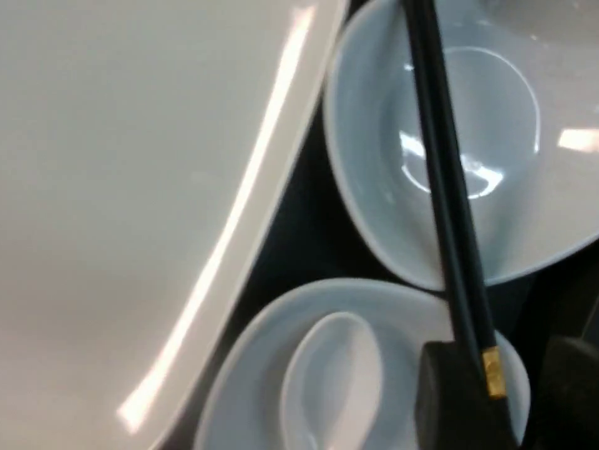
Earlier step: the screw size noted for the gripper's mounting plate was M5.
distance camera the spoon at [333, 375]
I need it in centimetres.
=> 24.1 centimetres
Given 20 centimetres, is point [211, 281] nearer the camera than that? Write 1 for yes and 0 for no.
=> 0
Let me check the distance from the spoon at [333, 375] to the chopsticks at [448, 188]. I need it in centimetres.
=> 9.2 centimetres
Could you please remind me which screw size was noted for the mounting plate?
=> The screw size noted for the mounting plate was M5.
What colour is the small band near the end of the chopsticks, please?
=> Gold
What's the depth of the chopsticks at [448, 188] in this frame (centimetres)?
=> 22.7 centimetres
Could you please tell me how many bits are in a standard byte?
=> Eight bits
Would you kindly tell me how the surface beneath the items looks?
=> Dark, nearly black
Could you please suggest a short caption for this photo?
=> Tableware seen up close
